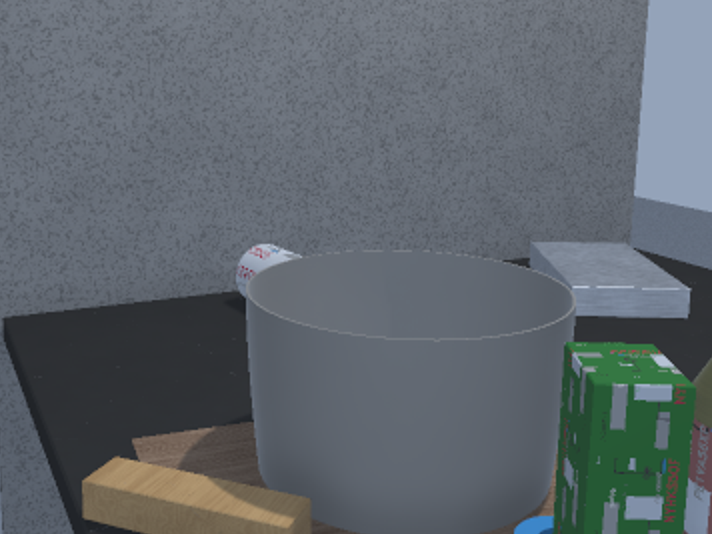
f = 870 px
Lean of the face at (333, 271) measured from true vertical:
1°
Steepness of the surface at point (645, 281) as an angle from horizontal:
2°
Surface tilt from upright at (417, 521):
6°
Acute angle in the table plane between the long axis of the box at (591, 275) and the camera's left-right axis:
90°
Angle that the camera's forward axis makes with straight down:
76°
